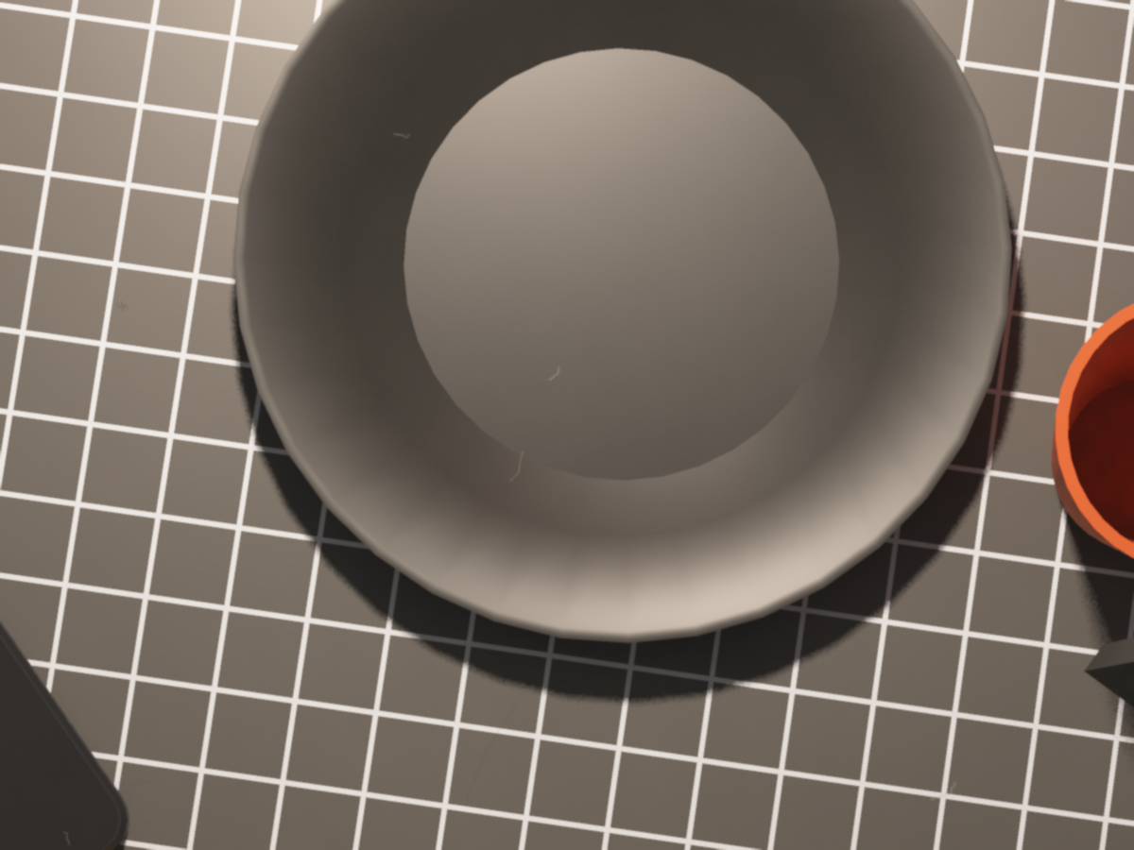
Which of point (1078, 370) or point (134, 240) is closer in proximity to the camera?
point (1078, 370)

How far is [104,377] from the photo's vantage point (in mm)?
1034

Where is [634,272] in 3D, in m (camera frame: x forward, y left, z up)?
(1.032, -0.018, 0.040)

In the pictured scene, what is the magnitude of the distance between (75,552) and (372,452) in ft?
0.277

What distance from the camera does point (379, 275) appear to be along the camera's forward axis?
3.378ft

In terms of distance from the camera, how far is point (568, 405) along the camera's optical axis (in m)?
1.029

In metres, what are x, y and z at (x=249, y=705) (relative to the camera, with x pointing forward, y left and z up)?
(1.026, 0.083, -0.074)

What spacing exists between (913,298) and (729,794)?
5.45 inches

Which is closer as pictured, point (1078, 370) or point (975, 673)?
point (1078, 370)

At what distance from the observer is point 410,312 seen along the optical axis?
103.1 centimetres

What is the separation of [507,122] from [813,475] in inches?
4.88

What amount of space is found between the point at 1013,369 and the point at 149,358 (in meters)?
0.228

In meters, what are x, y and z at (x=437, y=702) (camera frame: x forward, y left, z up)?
(1.026, 0.034, -0.073)

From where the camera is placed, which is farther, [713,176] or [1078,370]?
[713,176]

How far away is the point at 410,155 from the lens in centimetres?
103.3

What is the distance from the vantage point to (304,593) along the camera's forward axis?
102.9 cm

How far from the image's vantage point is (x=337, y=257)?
3.364 feet

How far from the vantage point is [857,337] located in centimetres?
102.8

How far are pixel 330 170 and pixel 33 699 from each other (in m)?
0.158

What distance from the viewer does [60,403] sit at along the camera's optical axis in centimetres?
103.3

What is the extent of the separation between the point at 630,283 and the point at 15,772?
20.5 centimetres
